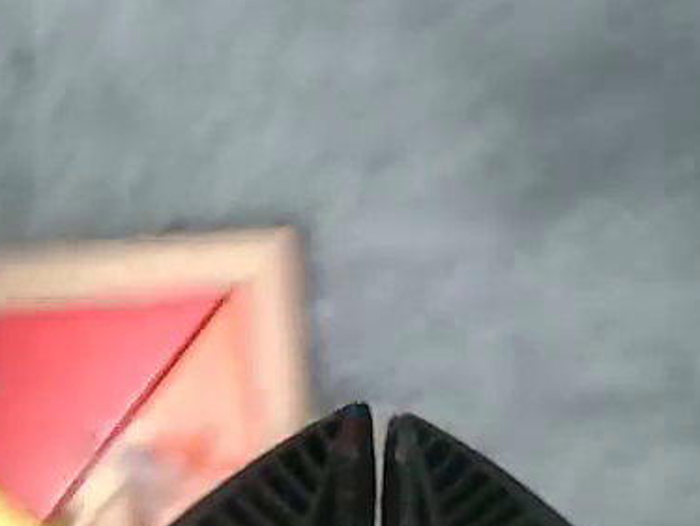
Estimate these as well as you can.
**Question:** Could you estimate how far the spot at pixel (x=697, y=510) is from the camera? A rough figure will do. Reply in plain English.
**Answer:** The depth is 18 cm.

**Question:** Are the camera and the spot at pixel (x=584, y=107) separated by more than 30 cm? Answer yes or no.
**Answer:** No.

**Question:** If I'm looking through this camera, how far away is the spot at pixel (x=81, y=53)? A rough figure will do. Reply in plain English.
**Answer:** 19 cm.

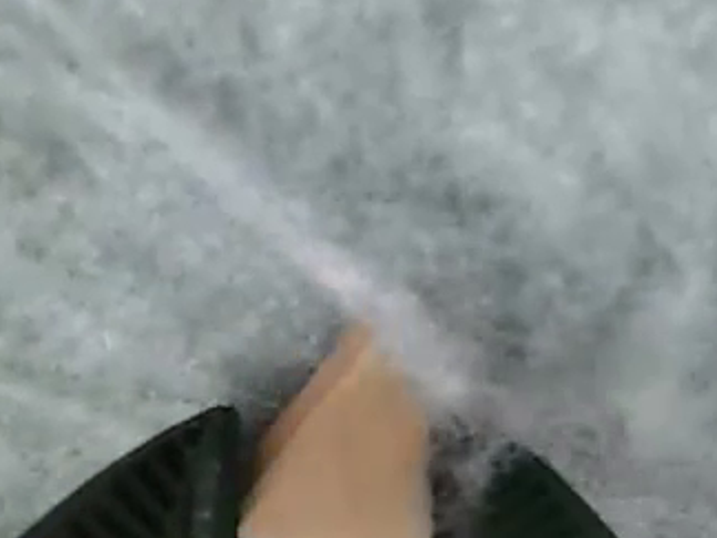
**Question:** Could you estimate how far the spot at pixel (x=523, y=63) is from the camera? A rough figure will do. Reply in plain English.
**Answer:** The depth is 10 cm.

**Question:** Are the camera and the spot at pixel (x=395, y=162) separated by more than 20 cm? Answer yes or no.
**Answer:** No.

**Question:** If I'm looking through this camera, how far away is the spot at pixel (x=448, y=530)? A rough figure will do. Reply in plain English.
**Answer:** 11 cm.

